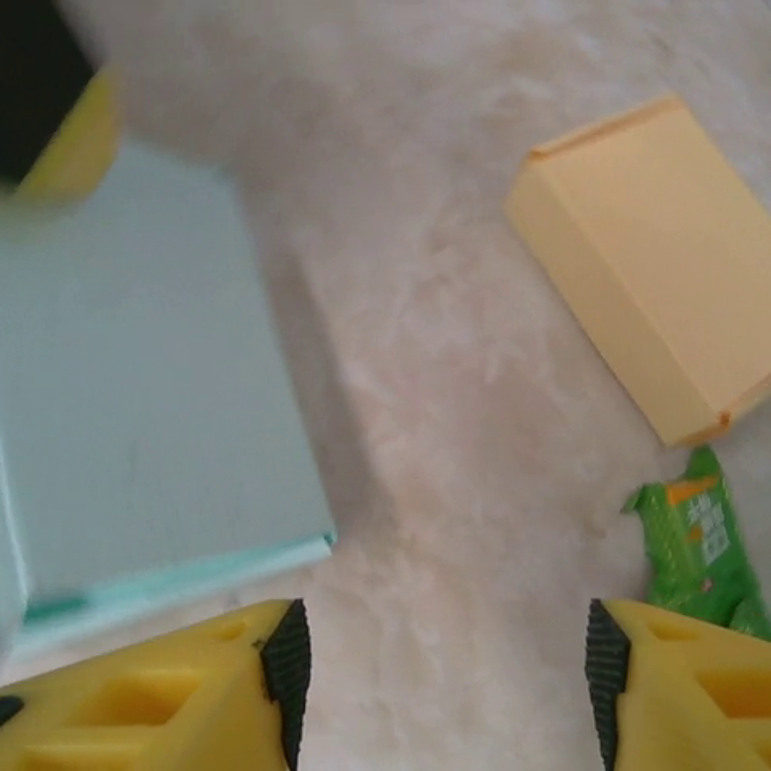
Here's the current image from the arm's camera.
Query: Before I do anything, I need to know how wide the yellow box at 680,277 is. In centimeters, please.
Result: ~14.8 cm
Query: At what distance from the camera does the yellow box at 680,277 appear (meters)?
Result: ~0.286 m
